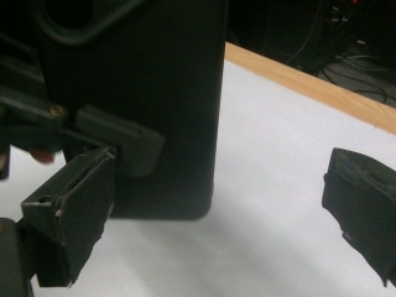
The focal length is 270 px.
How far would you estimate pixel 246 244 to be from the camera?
9.75 inches

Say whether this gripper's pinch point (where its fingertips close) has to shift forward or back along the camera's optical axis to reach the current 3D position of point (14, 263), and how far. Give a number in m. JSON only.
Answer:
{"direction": "back", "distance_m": 0.061}

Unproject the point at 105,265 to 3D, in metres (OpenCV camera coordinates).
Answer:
(-0.081, 0.103, 0.234)

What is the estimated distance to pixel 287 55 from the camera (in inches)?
59.55

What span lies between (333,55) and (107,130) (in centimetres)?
195.4

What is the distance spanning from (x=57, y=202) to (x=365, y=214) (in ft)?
0.265

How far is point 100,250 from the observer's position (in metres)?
0.244

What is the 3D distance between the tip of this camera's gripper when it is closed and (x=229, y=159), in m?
0.214

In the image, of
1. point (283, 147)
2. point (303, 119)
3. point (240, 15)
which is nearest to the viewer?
point (283, 147)

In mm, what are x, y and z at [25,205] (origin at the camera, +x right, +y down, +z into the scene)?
(-40, 13, 60)

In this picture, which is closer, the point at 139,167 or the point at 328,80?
the point at 139,167

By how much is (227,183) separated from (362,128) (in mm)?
210

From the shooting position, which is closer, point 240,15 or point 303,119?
point 303,119

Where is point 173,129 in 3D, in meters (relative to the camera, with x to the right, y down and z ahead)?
(-0.012, -0.010, 0.134)

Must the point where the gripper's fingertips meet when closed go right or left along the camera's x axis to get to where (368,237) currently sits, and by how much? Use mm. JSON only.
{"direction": "right", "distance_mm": 41}

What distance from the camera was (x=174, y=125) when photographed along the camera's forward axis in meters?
0.133

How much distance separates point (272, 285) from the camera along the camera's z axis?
22.2cm

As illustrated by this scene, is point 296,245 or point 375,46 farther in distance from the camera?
point 375,46

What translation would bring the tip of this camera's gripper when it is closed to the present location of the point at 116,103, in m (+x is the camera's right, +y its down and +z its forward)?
(-0.044, -0.028, 0.014)

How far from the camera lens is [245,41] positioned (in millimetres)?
1521

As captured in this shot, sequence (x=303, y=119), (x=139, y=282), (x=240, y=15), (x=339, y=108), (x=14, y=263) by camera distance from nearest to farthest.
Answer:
1. (x=14, y=263)
2. (x=139, y=282)
3. (x=303, y=119)
4. (x=339, y=108)
5. (x=240, y=15)

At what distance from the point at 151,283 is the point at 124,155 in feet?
0.495

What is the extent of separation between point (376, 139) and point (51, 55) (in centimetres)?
37.3

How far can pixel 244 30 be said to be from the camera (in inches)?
58.44

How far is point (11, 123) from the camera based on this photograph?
10.3 centimetres

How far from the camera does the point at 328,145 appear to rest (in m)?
0.339

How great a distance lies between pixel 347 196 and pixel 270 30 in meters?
1.597
